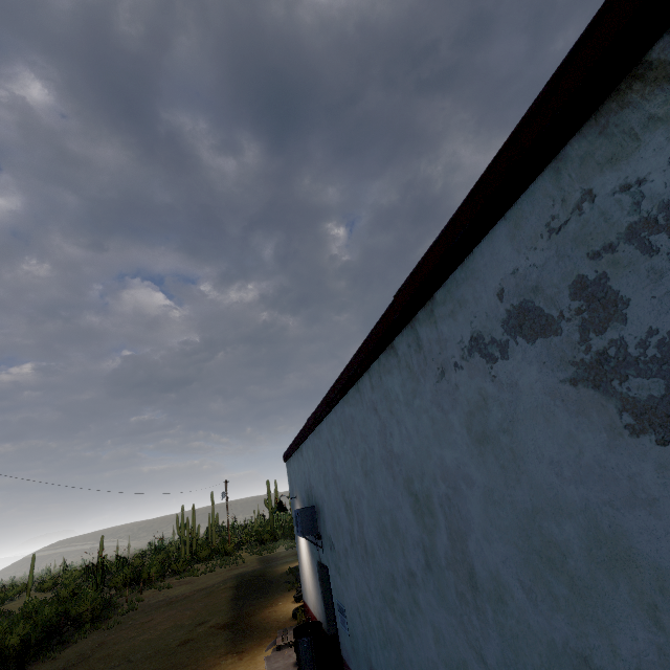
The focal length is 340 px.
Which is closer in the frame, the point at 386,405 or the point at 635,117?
the point at 635,117

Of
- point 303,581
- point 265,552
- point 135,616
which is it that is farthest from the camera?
point 265,552

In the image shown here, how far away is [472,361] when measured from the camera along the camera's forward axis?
2.31 m

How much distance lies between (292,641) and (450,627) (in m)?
8.96

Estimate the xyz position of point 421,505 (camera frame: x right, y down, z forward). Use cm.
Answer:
(80, 158, 311)

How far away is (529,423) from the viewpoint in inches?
74.8

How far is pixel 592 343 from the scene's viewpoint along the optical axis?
154 centimetres

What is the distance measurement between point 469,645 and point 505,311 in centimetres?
258

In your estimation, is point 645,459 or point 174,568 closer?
point 645,459

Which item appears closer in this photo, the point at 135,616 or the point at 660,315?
the point at 660,315

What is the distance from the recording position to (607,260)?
4.76ft

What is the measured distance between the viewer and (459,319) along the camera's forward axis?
2.42 m

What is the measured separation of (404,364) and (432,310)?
28.2 inches

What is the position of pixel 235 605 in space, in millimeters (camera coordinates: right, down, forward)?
(-4288, 11606, 14367)

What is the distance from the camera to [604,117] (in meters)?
1.43

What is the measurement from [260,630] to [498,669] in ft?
38.4

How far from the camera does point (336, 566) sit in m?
6.21

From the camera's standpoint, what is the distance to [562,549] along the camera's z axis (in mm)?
1754

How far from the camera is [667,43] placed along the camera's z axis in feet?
3.98

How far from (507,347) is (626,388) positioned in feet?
2.12

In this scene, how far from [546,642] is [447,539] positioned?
90cm

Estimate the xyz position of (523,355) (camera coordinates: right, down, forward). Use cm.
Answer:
(107, 12, 190)

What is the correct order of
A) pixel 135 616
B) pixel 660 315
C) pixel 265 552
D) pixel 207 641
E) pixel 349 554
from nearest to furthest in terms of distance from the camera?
pixel 660 315 < pixel 349 554 < pixel 207 641 < pixel 135 616 < pixel 265 552
